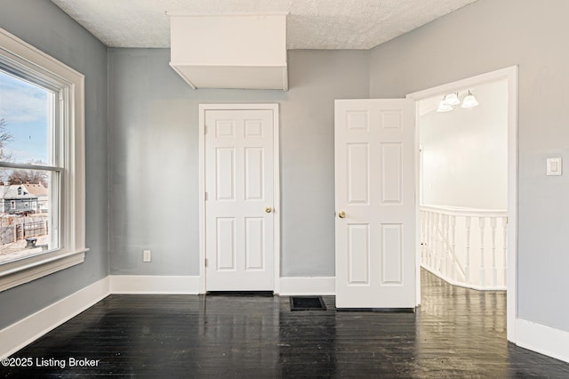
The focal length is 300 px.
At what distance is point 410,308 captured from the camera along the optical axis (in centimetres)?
284

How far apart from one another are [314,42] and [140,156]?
2.25 meters

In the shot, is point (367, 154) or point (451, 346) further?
point (367, 154)

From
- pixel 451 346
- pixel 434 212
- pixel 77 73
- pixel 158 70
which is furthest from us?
pixel 434 212

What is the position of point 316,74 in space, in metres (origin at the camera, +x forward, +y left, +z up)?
(3.29, -0.36, 1.28)

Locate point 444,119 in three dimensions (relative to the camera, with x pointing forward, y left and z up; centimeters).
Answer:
(529, -284, 124)

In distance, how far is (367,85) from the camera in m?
3.29

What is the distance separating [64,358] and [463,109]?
233 inches

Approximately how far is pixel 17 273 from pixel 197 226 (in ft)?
5.01

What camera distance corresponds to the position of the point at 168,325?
2.55 meters

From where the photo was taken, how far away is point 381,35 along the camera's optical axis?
2.99 meters

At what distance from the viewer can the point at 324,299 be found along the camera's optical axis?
3.14 m

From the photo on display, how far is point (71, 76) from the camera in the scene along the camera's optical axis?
8.80 ft

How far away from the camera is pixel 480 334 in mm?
2377

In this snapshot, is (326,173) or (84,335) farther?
(326,173)

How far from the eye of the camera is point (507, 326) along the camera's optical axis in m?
2.36

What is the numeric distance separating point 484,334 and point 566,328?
20.7 inches

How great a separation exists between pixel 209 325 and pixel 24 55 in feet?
8.23

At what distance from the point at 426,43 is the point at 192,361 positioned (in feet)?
11.0

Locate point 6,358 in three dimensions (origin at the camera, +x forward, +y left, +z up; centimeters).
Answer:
(204, 191, -117)

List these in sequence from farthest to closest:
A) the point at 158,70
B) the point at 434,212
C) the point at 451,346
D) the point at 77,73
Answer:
the point at 434,212
the point at 158,70
the point at 77,73
the point at 451,346

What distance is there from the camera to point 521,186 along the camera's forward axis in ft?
7.36
